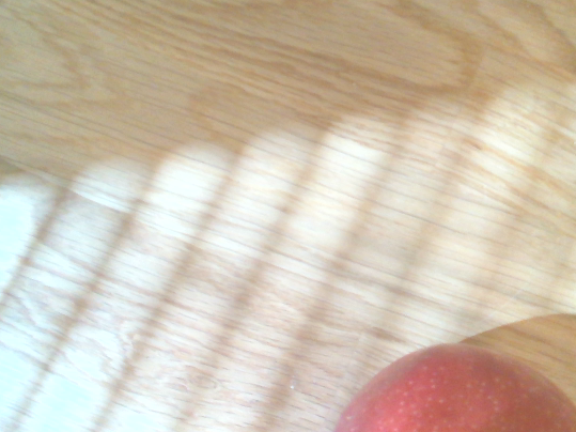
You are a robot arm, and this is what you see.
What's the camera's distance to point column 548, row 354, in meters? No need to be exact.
roughly 0.19 meters

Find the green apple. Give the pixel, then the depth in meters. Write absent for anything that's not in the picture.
absent

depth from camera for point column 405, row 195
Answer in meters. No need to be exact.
roughly 0.20 meters

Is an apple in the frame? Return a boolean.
true

